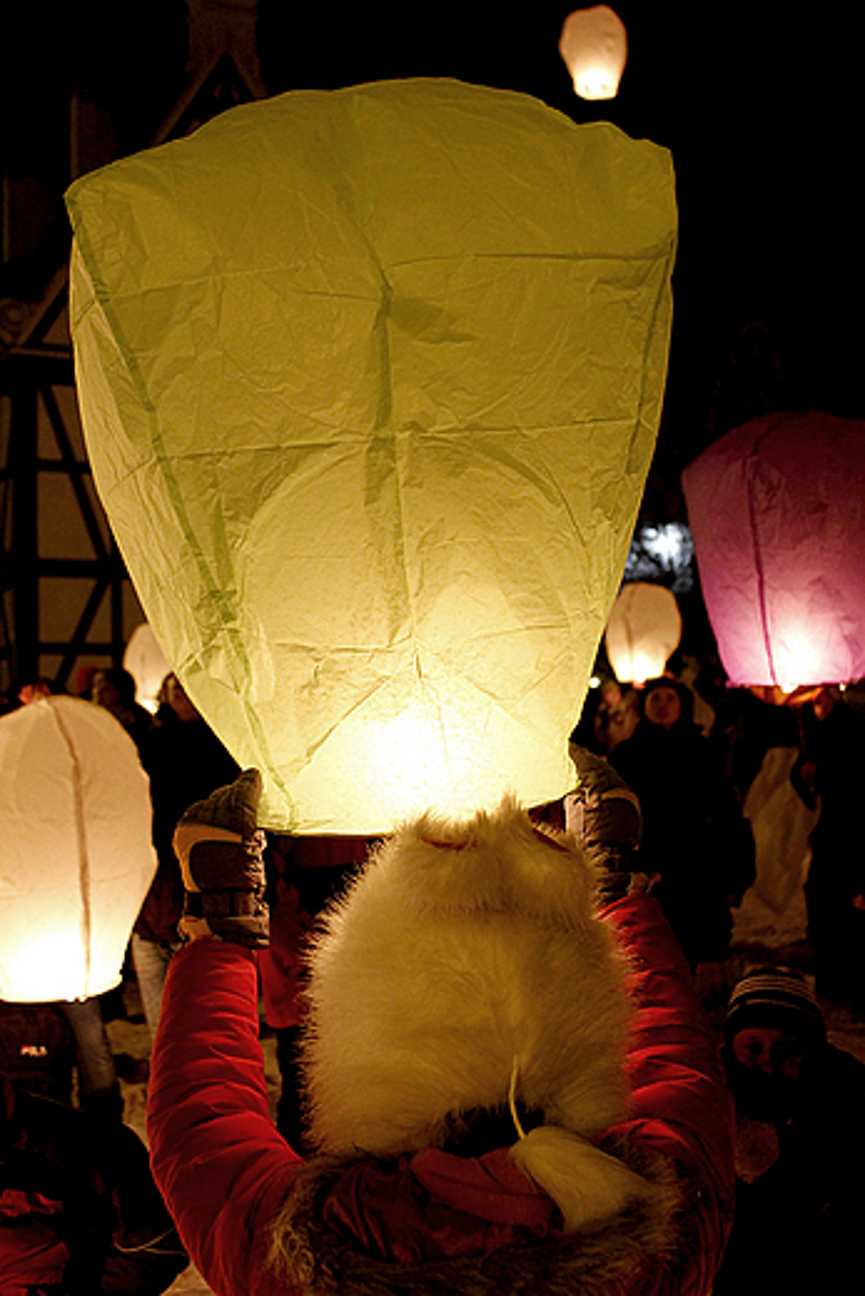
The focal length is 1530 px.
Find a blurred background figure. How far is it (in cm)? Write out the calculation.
Location: (686, 826)
Edges: (656, 679), (721, 990)
Size in the image = sqrt((721 - 656)^2 + (990 - 679)^2) = 318 px
True size ≈ 100.3 cm
Depth = focal length * true size / size in the image = 1530 * 100.3 / 318 = 482.6 cm
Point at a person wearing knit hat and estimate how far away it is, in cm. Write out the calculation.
Location: (447, 1070)
Edges: (158, 1035), (731, 1110)
Size in the image = sqrt((731 - 158)^2 + (1110 - 1035)^2) = 578 px
True size ≈ 59.1 cm
Depth = focal length * true size / size in the image = 1530 * 59.1 / 578 = 156.4 cm
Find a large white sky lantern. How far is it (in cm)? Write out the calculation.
Location: (375, 424)
Edges: (375, 88), (382, 828)
Size in the image = sqrt((382 - 375)^2 + (828 - 88)^2) = 740 px
True size ≈ 93.6 cm
Depth = focal length * true size / size in the image = 1530 * 93.6 / 740 = 193.5 cm
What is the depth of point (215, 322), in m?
1.89
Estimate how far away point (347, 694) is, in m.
1.96
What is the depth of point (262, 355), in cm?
190.2
